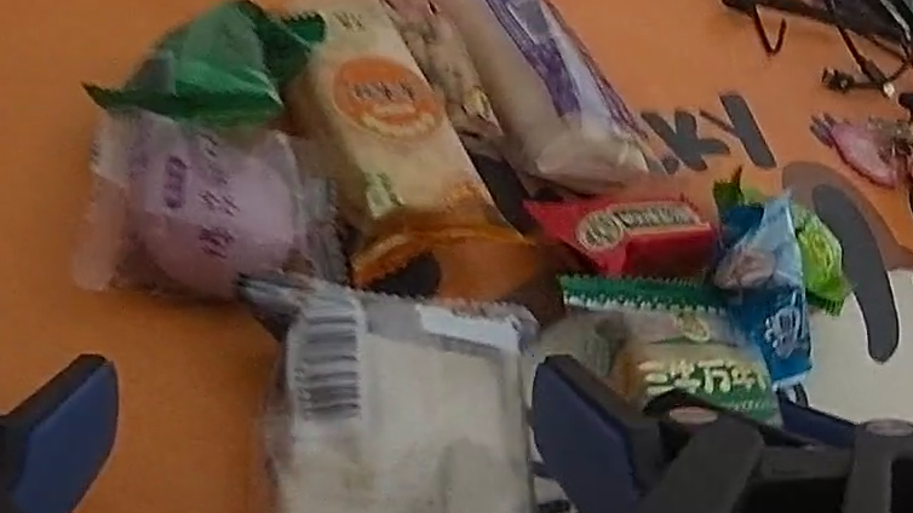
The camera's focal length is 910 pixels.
Query: If the camera were centred on the barcode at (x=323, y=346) and should pan to centre the orange-red snack pack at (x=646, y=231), which pan direction would be an error, left or right?
Result: Left
Query: If one arm comes in from the left edge of the photo and another from the right, which arm is farther from the orange-red snack pack, right or left?
Result: Left
